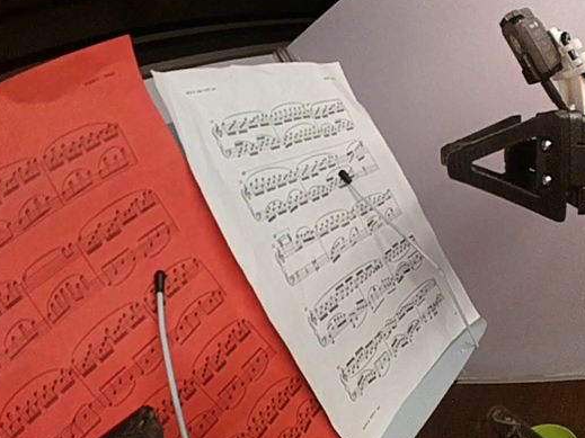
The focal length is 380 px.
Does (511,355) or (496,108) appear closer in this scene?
(496,108)

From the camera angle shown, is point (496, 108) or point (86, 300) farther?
point (496, 108)

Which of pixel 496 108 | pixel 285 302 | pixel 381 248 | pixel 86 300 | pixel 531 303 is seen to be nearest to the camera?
pixel 86 300

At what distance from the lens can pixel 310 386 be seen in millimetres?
219

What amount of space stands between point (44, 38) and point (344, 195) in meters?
2.816

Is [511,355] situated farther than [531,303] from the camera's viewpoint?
Yes

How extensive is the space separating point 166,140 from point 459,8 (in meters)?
0.595

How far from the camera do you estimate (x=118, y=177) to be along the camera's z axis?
193mm

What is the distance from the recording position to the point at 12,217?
152 millimetres

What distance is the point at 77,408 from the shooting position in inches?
5.73

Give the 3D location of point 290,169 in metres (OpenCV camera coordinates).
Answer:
(-0.002, -0.036, 0.277)

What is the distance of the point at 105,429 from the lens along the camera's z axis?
0.490 ft

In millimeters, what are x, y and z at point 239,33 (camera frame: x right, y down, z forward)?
(-503, -1707, 3197)

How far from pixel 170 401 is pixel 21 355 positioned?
79mm

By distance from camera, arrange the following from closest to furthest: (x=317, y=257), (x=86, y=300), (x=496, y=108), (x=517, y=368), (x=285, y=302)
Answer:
1. (x=86, y=300)
2. (x=285, y=302)
3. (x=317, y=257)
4. (x=496, y=108)
5. (x=517, y=368)

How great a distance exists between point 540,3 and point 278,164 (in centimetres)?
54.7

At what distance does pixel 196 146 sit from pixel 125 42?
0.278ft

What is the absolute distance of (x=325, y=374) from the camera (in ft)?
0.748

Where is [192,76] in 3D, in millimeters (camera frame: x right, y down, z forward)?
(-71, -100, 248)

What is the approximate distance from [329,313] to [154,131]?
163mm

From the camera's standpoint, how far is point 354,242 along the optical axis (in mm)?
294

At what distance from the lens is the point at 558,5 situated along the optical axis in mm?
437

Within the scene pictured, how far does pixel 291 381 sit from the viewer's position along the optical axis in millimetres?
215
